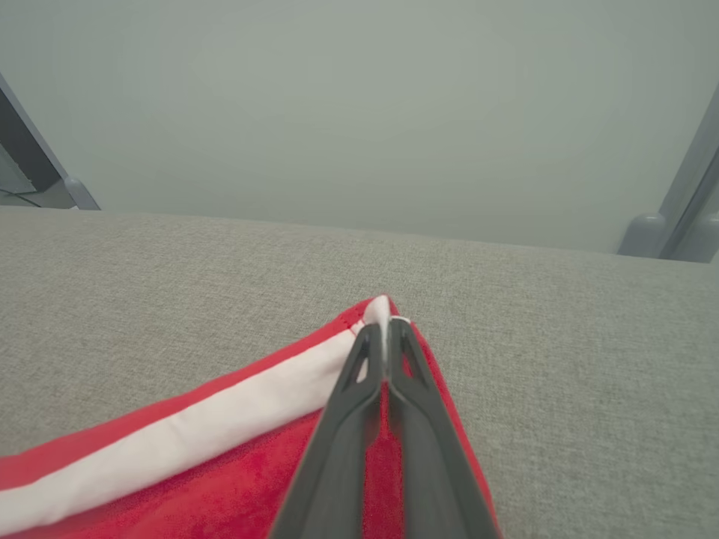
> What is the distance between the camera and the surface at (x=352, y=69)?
Approx. 43 cm.
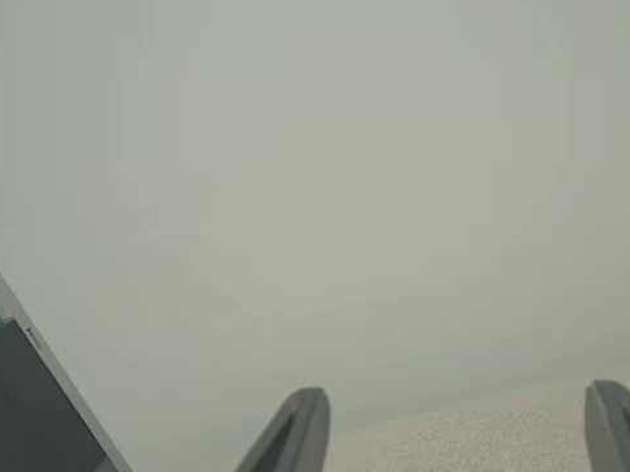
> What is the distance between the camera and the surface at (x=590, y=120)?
Approx. 63 cm.
